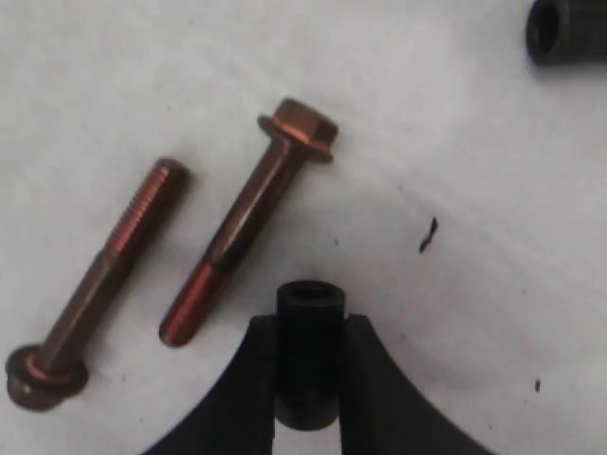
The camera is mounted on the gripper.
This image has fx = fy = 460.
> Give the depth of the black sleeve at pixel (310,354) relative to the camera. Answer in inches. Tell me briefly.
Approximately 4.2 inches.
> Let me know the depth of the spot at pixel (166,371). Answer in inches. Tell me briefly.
Roughly 5.4 inches.
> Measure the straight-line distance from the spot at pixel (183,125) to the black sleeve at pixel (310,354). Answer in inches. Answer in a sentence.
It's about 2.5 inches.
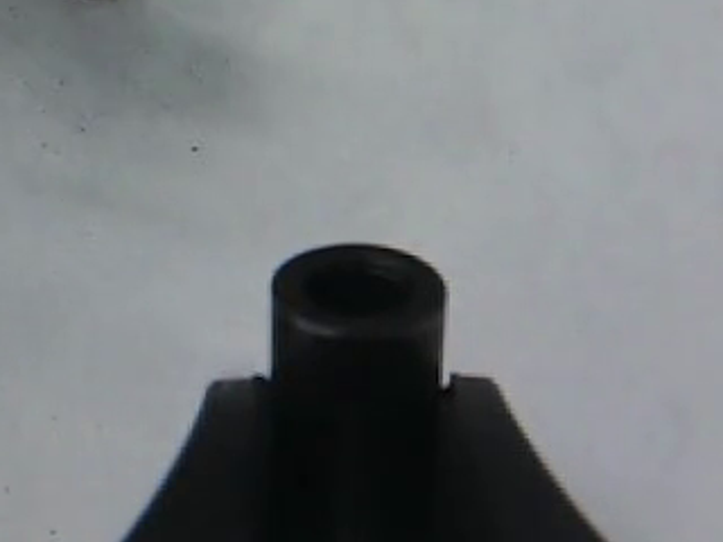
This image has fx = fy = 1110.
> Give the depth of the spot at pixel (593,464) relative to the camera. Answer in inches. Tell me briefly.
Approximately 12.4 inches.
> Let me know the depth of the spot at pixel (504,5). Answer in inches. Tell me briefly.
Roughly 12.8 inches.
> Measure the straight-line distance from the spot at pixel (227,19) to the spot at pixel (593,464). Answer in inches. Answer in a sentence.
It's about 6.7 inches.
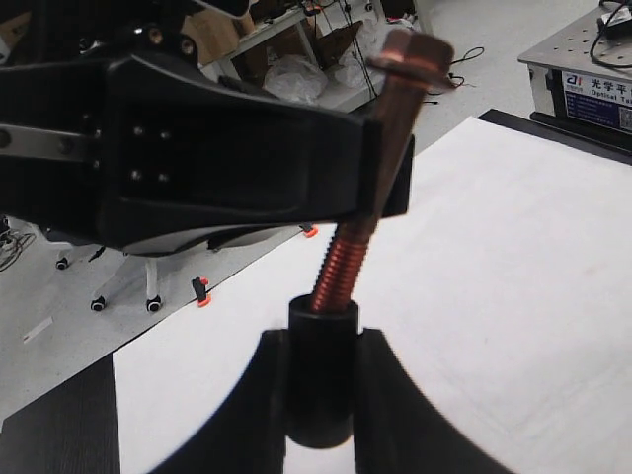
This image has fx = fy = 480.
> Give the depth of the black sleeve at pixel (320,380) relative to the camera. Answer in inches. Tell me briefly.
Approximately 4.2 inches.
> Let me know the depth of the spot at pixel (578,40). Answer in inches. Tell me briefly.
Roughly 24.3 inches.
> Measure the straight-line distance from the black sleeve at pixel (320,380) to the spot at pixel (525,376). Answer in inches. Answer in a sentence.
It's about 12.8 inches.
